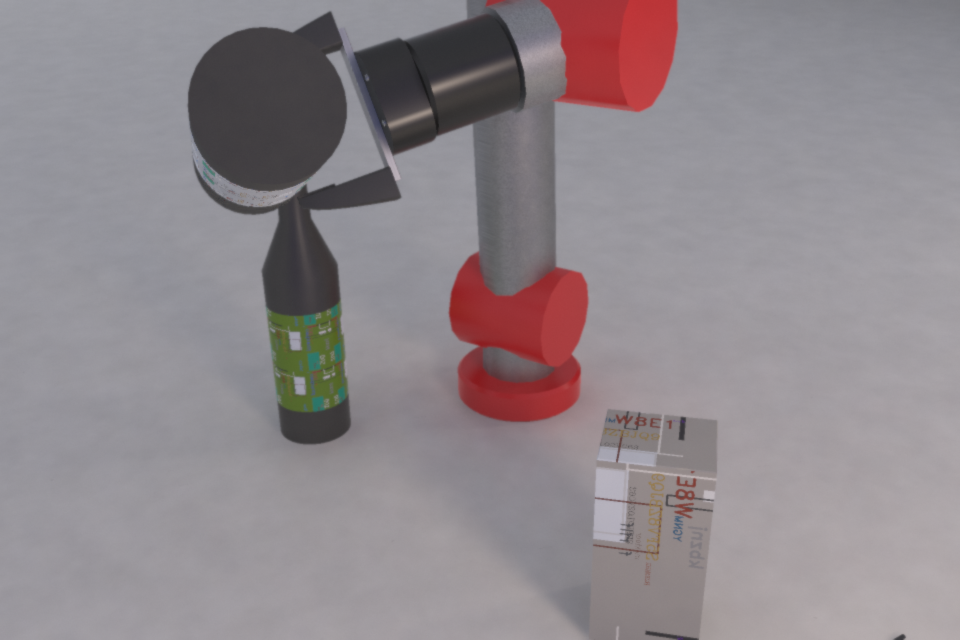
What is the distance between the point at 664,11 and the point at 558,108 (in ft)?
5.323

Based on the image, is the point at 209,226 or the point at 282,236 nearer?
the point at 282,236

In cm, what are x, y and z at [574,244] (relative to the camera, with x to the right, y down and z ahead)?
(14.9, -11.9, 154.3)

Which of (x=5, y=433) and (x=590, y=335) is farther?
(x=590, y=335)

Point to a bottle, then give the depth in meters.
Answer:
(306, 329), 0.976 meters

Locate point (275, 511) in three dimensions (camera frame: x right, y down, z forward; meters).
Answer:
(-0.194, 0.181, 0.930)

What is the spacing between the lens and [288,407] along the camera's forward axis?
3.349 feet

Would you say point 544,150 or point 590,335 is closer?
point 544,150

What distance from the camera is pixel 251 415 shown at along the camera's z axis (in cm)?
108.9

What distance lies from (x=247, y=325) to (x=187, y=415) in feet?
0.750

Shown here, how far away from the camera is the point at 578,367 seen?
1.107m

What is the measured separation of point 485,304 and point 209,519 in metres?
0.352

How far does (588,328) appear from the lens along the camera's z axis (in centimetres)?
127.3

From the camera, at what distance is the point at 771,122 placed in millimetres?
2200

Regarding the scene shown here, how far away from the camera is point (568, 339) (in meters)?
1.071

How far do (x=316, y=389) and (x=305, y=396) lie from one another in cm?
1.4

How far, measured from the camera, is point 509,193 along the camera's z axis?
0.975 metres

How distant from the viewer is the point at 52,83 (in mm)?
2689
